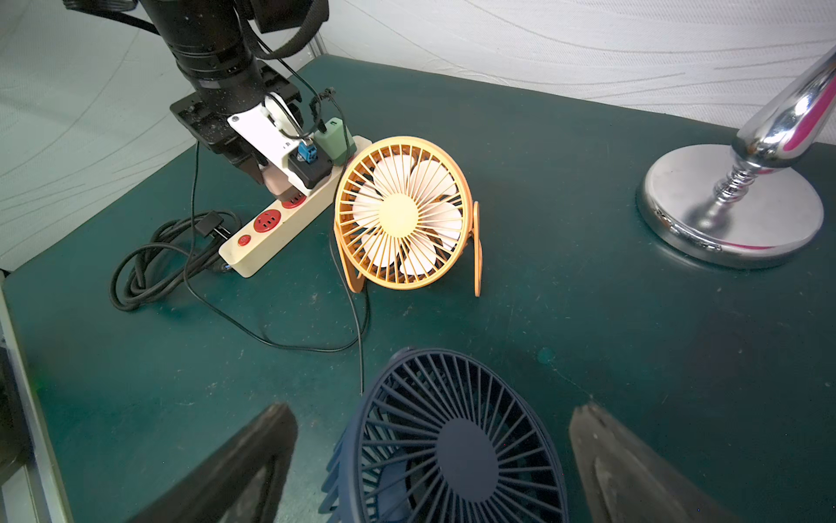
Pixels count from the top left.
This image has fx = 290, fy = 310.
fingers to the navy blue fan forward along the gripper's pointing direction = 39 millimeters.
vertical aim offset for the navy blue fan, gripper frame = Down by 70 millimeters.
sideways move to the navy blue fan = Right by 14 millimeters.
